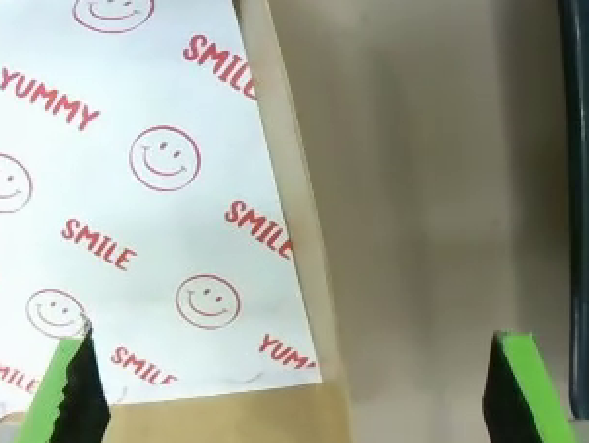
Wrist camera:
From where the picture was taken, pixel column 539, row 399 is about 11.1 centimetres away.
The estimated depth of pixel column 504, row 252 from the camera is 18.3 centimetres.
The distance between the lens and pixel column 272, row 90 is 16.0 centimetres.
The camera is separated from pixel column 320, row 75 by 16.1 centimetres.
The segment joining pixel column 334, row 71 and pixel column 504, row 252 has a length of 6.7 centimetres.
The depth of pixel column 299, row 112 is 16.5 centimetres.
